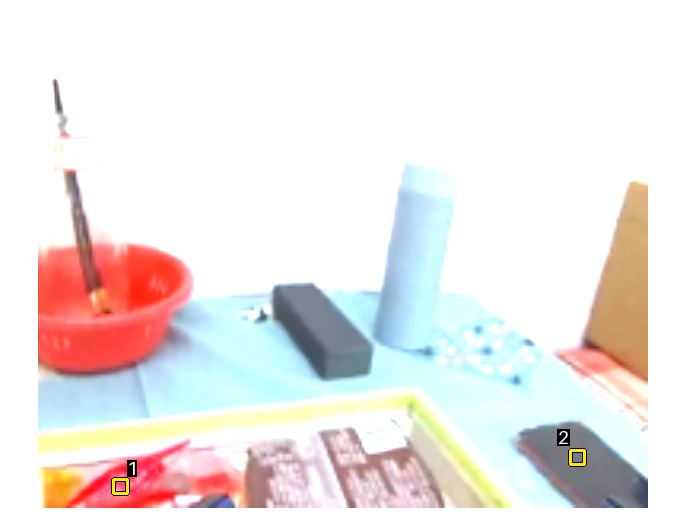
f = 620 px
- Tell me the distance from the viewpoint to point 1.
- 25.6cm
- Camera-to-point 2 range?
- 45.3cm
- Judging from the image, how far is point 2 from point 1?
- 35.6cm
